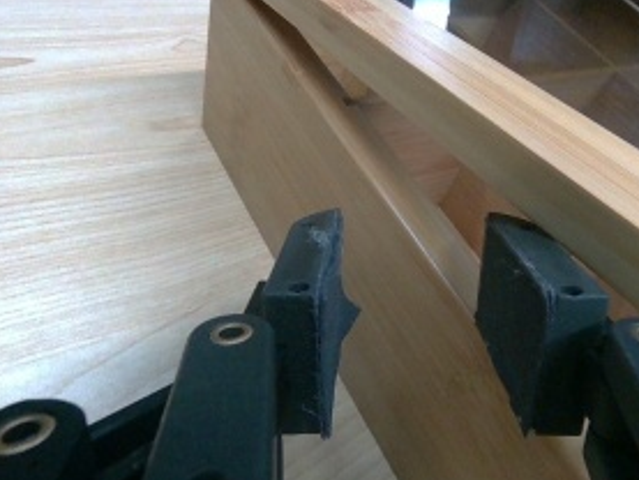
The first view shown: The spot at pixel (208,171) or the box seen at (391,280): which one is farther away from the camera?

spot at pixel (208,171)

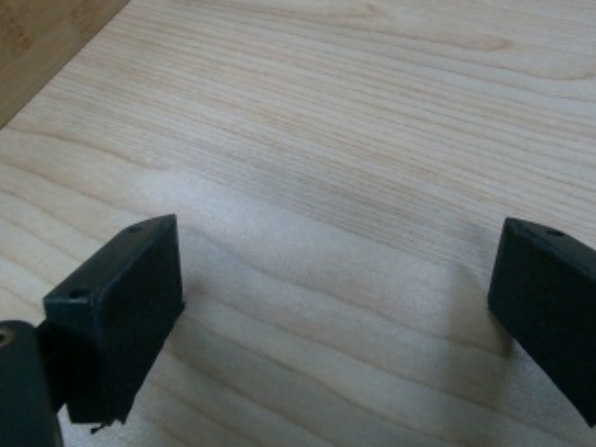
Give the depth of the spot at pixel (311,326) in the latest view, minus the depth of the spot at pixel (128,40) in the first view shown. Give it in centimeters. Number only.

-16.2

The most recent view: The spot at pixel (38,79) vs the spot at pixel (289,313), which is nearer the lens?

spot at pixel (289,313)

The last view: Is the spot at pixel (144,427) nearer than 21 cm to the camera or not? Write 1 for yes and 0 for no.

1

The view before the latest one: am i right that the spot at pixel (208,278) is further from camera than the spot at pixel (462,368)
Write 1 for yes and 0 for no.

1

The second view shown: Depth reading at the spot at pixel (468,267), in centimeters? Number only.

10.6

